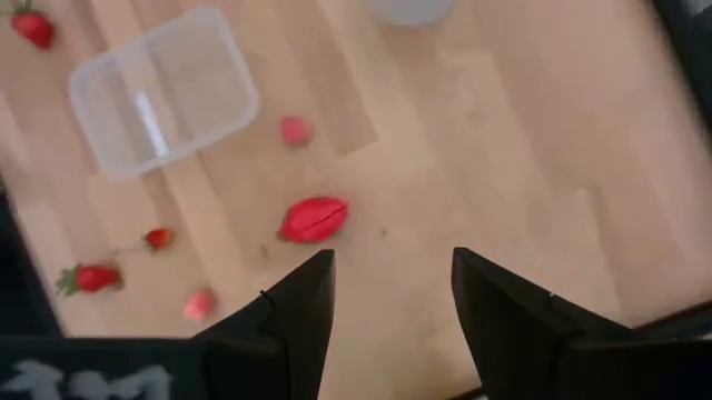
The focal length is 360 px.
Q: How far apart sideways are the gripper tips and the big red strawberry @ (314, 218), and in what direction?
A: left 5.3 centimetres
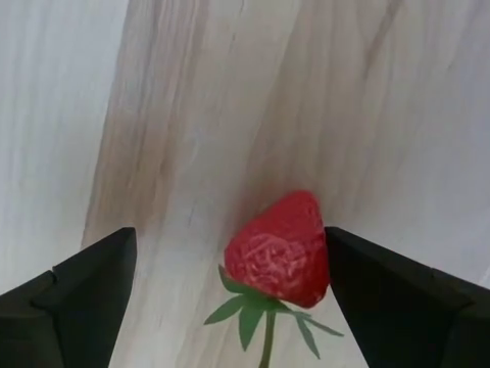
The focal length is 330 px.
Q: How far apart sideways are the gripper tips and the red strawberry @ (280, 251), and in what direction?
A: right 1.1 centimetres
